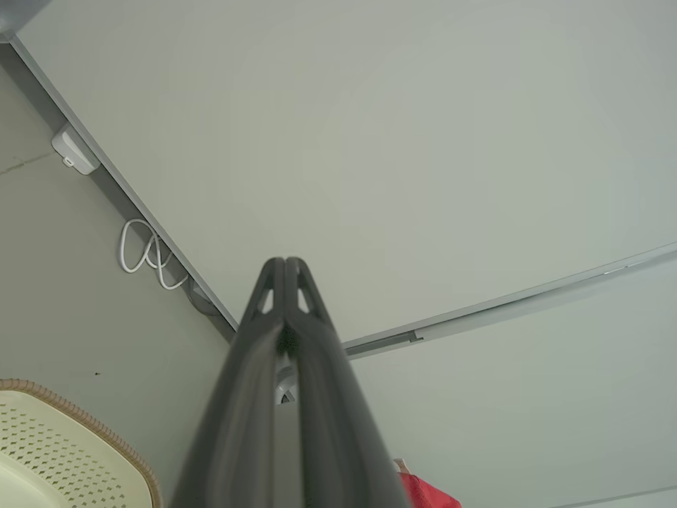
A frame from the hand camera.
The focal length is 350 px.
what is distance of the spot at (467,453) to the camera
~50 inches
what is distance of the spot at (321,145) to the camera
~26 inches
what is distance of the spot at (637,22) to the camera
~23 inches
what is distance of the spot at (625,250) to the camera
~32 inches
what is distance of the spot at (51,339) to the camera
~20 inches
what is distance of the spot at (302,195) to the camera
~28 inches
